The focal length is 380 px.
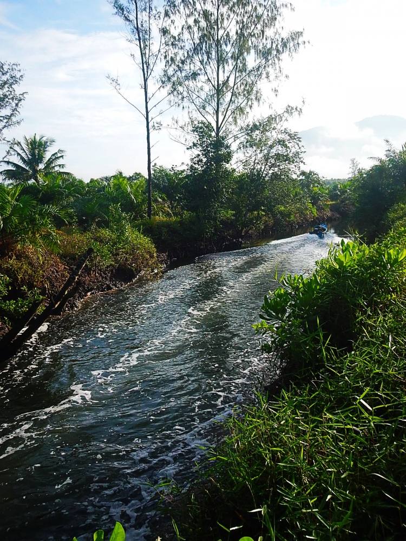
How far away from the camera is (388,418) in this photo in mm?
3008

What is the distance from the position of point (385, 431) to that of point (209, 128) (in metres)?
20.6

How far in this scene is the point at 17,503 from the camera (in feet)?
12.0

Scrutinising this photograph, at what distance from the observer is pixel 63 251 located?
1162 centimetres

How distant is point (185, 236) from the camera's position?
64.6ft

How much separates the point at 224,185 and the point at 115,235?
8.81 metres

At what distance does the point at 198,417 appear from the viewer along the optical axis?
4859 mm

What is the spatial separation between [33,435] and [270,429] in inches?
132

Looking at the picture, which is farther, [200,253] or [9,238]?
[200,253]

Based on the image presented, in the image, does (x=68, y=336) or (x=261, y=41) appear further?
(x=261, y=41)

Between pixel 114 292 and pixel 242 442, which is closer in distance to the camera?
pixel 242 442

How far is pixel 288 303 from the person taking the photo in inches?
208

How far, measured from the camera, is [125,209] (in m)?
20.5

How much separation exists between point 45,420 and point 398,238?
262 inches

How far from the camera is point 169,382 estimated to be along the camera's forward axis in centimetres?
593

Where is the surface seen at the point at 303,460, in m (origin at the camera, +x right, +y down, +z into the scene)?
(0.69, 1.29, 2.59)

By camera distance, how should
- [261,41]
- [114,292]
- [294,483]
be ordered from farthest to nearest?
[261,41] → [114,292] → [294,483]

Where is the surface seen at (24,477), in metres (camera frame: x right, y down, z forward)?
(-1.89, 2.20, 4.03)

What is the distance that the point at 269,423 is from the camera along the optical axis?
2990 mm

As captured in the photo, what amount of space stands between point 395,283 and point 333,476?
10.9 feet

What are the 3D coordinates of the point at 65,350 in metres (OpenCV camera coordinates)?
(-2.75, 1.60, 7.60)

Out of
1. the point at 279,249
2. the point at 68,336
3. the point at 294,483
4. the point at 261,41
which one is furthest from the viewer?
the point at 261,41

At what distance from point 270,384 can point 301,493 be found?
2.87 m
